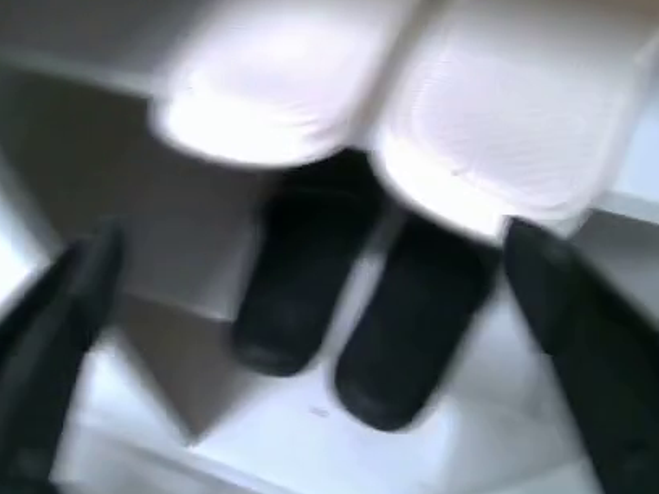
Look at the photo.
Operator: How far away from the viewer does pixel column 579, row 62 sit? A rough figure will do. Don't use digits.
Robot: eight inches
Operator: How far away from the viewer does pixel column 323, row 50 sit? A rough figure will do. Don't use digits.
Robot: eight inches
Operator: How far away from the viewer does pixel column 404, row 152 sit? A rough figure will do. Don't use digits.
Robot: seven inches
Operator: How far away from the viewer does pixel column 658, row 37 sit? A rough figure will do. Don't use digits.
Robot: eight inches
